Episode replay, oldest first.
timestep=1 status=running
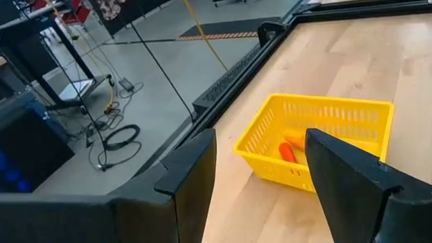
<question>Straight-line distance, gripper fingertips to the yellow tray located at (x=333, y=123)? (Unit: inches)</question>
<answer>9.8</answer>
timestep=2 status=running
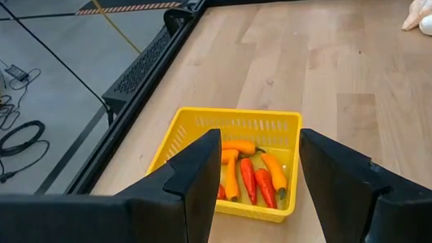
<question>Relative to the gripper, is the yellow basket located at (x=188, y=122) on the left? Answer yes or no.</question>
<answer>yes</answer>
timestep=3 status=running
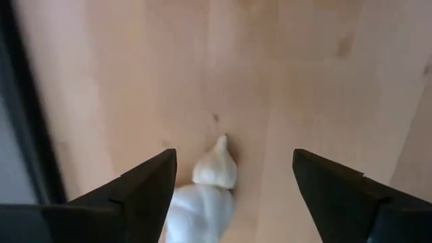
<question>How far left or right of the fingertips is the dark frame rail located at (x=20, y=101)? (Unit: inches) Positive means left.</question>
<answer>7.0</answer>
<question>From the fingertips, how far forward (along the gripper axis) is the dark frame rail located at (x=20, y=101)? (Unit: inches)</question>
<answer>3.2</answer>
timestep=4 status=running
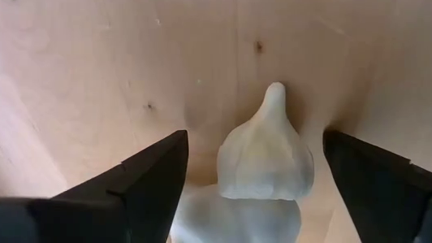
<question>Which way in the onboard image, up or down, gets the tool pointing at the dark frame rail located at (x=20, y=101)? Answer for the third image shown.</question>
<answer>up</answer>
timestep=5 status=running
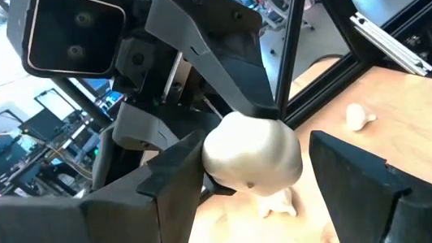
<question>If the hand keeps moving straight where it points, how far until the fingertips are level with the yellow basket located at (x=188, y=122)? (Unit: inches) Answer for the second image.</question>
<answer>8.1</answer>
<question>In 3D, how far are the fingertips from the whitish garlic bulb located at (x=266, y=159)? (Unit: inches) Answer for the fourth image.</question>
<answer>1.0</answer>
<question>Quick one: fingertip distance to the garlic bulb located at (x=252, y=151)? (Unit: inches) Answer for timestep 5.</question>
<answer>1.0</answer>
